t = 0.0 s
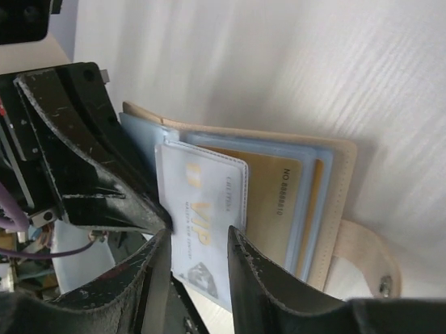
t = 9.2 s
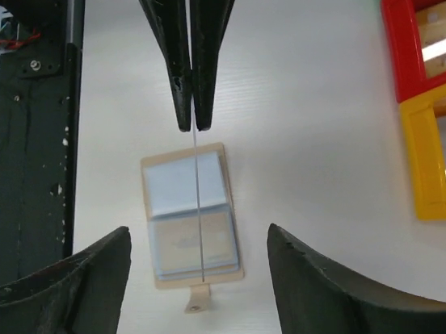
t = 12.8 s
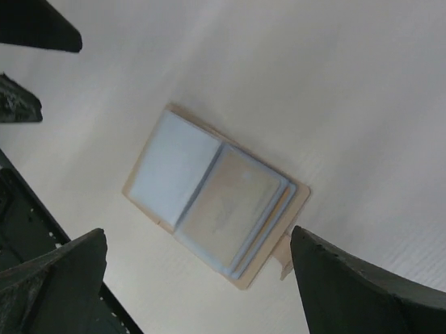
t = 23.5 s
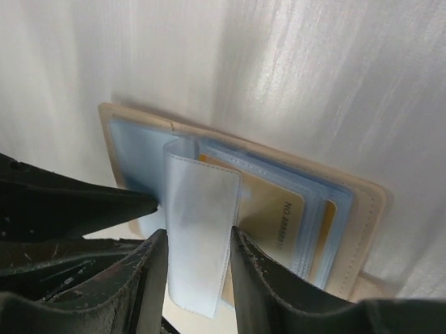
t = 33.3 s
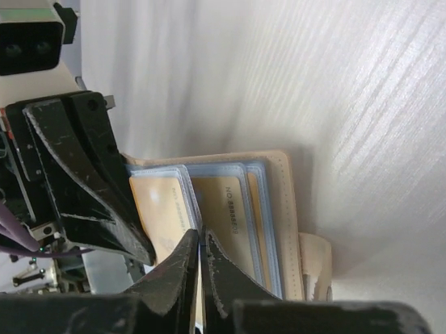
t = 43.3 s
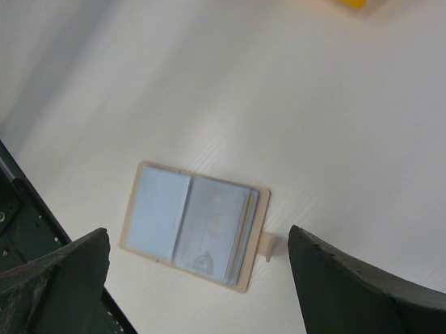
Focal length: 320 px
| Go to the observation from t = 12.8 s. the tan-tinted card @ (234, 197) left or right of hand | right |
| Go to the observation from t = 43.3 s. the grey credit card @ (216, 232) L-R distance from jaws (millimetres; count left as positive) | -13 |
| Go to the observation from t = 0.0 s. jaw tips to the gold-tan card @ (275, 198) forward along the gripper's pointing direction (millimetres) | 21 |
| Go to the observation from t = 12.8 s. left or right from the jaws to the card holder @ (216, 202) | right |
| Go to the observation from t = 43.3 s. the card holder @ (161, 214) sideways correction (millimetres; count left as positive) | 48 |
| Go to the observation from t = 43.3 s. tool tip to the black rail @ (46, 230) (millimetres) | 346 |
